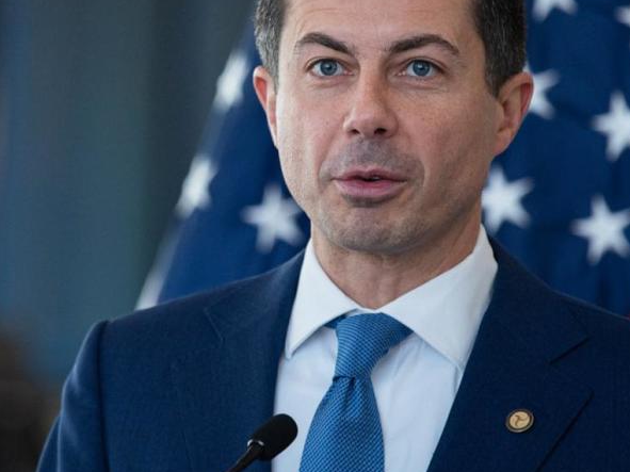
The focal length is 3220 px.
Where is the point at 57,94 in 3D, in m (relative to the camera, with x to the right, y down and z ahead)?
(-0.77, -0.43, 9.64)

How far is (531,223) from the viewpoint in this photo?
5194 millimetres

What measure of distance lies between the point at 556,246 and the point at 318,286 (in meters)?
1.69

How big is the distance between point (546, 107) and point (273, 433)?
2.21m

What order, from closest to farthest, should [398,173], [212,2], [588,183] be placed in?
[398,173]
[588,183]
[212,2]

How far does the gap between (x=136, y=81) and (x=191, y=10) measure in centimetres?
27

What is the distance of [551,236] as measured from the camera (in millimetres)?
5211

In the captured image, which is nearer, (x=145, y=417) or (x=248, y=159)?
(x=145, y=417)

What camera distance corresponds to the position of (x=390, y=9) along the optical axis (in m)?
3.38

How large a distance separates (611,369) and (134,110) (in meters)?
6.50

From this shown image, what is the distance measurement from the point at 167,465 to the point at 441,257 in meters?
0.37

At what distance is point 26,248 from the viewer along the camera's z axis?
9.62m

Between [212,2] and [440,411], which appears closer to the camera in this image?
[440,411]

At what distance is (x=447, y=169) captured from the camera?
11.2 feet

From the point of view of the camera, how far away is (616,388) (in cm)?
330

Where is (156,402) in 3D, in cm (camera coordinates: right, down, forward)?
(-18, 18, 357)

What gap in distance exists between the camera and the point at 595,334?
3440mm

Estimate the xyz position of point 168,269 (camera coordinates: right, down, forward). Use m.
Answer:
(-0.25, 0.06, 5.49)

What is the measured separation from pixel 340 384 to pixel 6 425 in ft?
19.6

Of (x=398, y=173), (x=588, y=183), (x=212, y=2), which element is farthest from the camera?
(x=212, y=2)

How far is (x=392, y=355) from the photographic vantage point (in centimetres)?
346

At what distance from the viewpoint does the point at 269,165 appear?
546 centimetres
